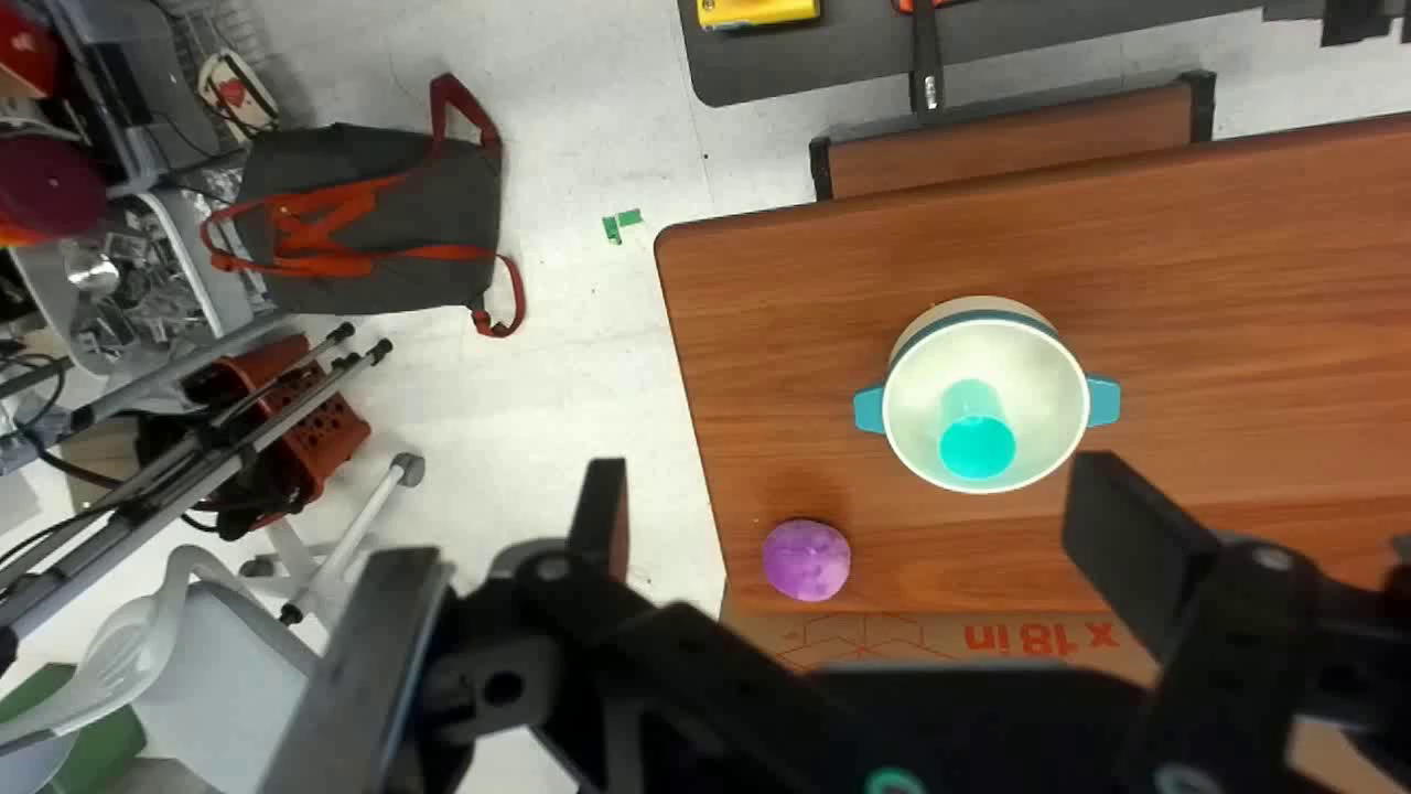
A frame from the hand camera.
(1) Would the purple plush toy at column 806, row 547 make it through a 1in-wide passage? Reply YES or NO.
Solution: NO
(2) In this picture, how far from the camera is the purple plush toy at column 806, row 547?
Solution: Approximately 24.4in.
